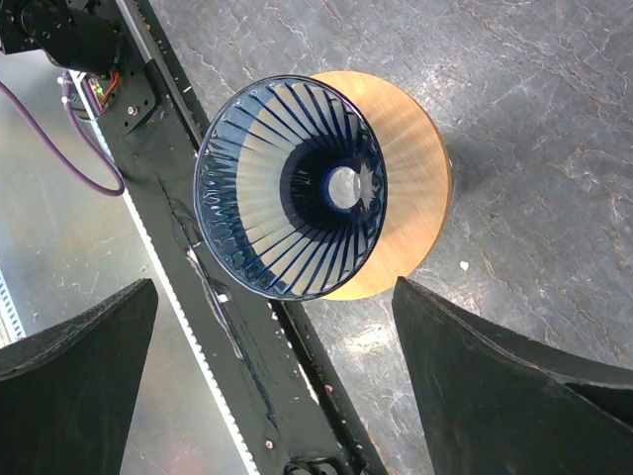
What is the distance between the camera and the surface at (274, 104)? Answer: I'd estimate 19.6 cm.
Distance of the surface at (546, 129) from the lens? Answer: Roughly 31.0 cm.
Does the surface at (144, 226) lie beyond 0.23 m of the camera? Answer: Yep
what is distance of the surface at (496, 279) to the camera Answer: The depth is 33.6 cm.
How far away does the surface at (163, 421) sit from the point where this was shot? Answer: Roughly 52.1 cm from the viewpoint.
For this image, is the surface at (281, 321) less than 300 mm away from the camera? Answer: Nope
